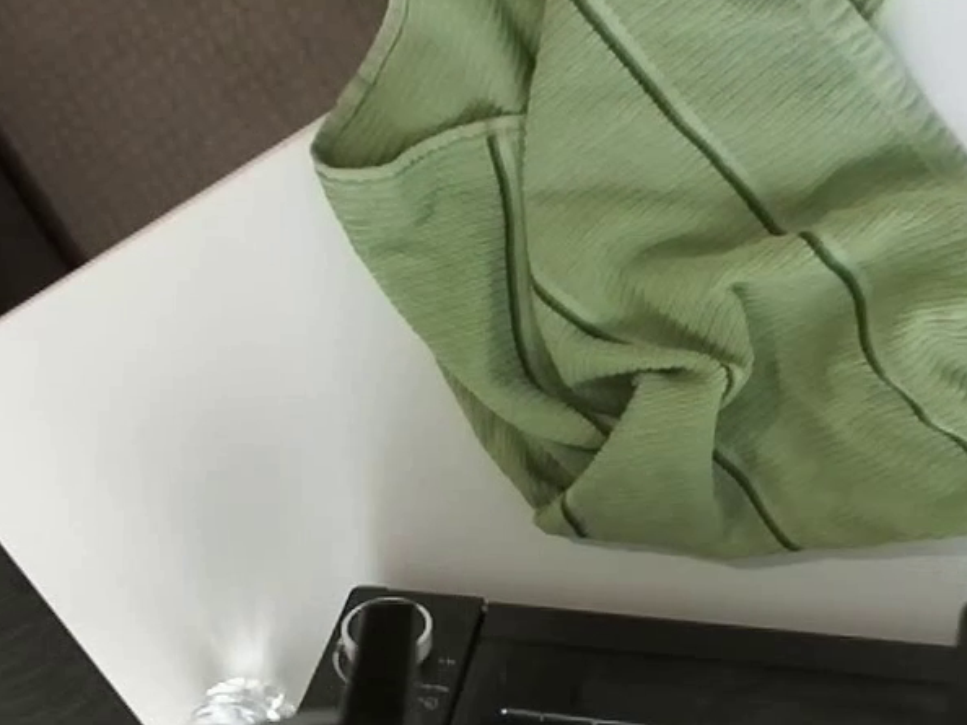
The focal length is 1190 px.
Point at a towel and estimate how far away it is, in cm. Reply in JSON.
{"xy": [691, 241], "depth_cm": 49.0}
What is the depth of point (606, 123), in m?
0.470
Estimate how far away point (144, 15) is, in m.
1.287
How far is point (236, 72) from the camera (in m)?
1.293
